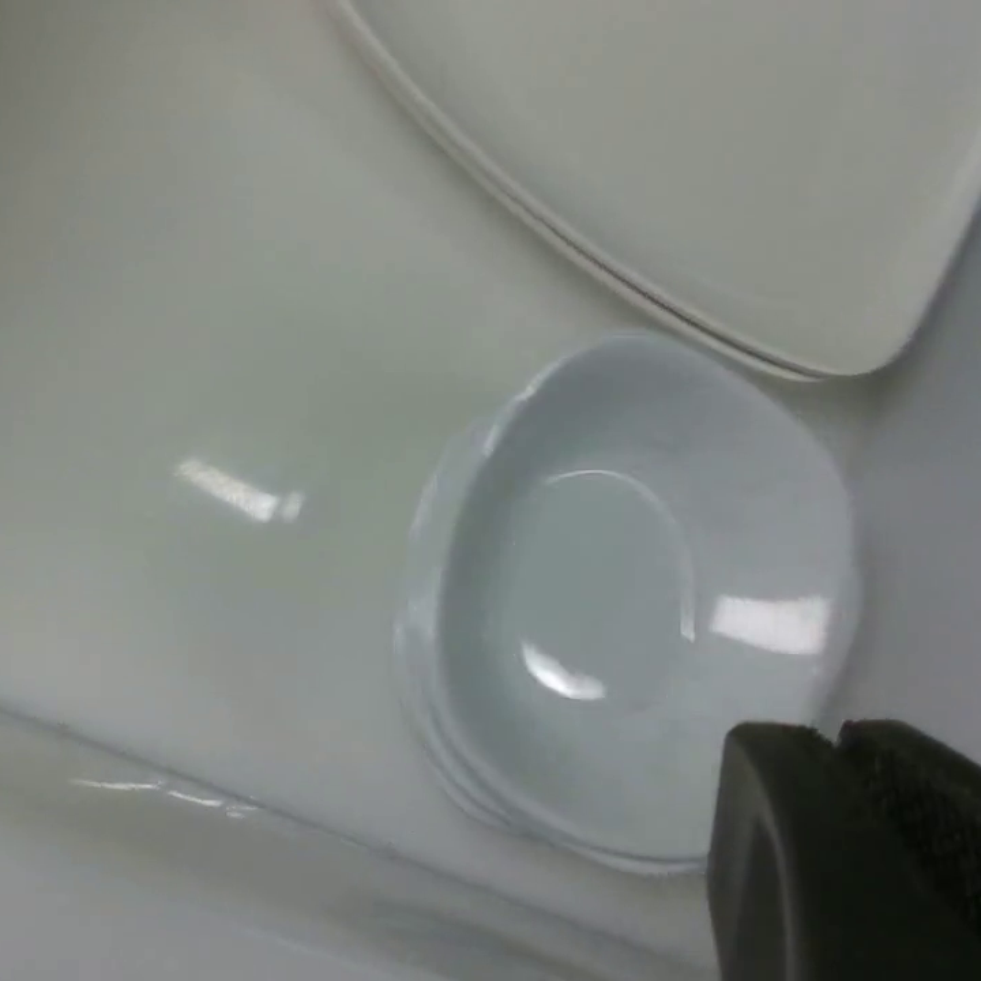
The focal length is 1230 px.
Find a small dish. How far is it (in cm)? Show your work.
Position in the image: (634, 601)
Edges: (491, 820), (748, 384)
Apparent size = √((748 − 491)² + (820 − 384)²) = 506 px
True size ≈ 13.5 cm
Distance from the camera = focal length × true size ÷ apparent size = 1230 × 13.5 ÷ 506 = 32.8 cm
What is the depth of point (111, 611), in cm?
33.2
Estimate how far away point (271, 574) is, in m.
0.350
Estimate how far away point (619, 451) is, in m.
0.345
